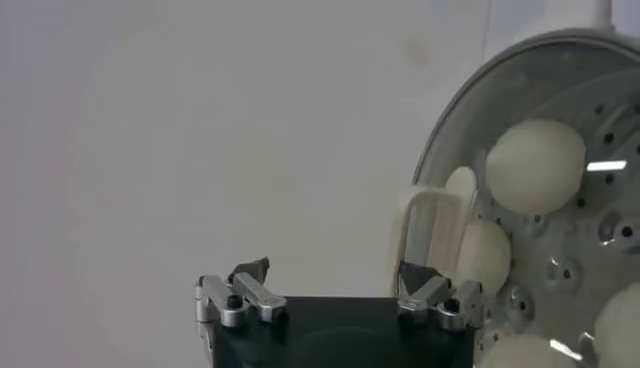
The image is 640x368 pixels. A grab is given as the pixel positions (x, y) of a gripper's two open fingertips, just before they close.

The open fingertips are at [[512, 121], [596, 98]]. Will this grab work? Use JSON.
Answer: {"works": false, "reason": "slips"}

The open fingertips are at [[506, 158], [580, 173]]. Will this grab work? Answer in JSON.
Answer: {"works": true}

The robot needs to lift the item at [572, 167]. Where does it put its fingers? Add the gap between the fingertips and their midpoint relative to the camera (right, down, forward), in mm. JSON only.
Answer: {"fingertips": [[518, 217], [558, 115]], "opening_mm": 90, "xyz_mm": [184, -14, 277]}

